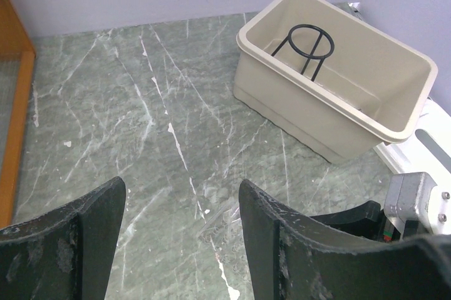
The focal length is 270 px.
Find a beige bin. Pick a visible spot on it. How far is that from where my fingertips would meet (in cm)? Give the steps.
Where the fingertips would meet: at (181, 183), depth ≈ 14.9 cm
Beige bin: at (329, 103), depth ≈ 38.5 cm
Forward = object depth - fingertip depth = 38.5 - 14.9 = 23.6 cm
Right of the fingertips ≈ 20.1 cm
Down from the fingertips ≈ -8.7 cm
Straight-line distance = sqrt(forward^2 + right^2 + down^2) = sqrt(23.6^2 + 20.1^2 + (-8.7)^2) = 32.2 cm
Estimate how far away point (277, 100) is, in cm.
46.0
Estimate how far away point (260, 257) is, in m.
0.101
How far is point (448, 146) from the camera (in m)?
0.535
